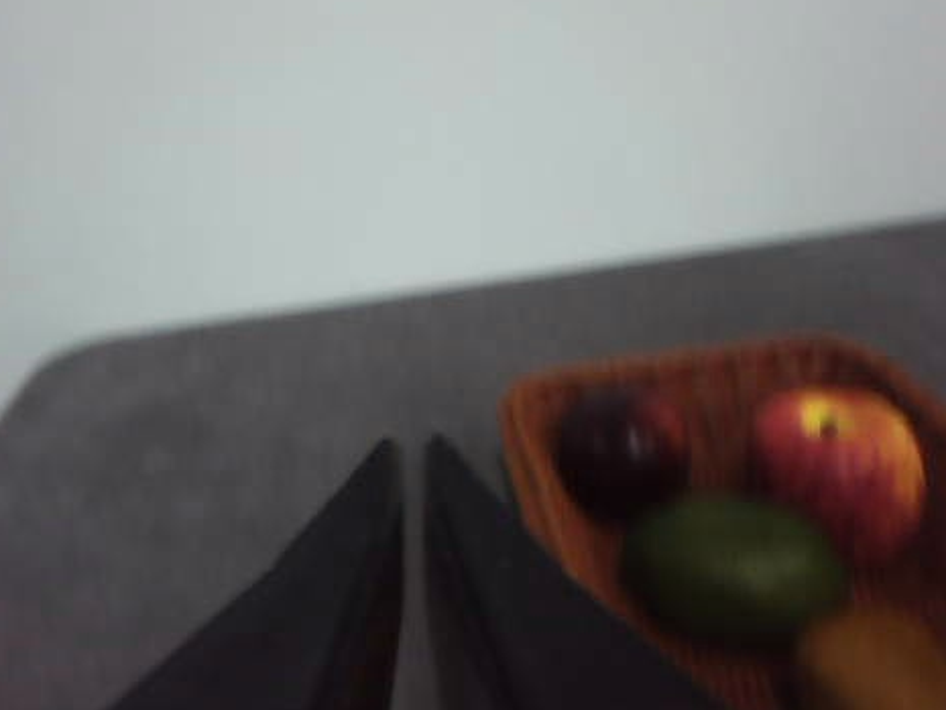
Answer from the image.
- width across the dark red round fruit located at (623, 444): 6.0 cm
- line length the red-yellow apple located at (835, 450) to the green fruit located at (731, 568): 7.0 cm
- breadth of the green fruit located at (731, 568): 5.2 cm
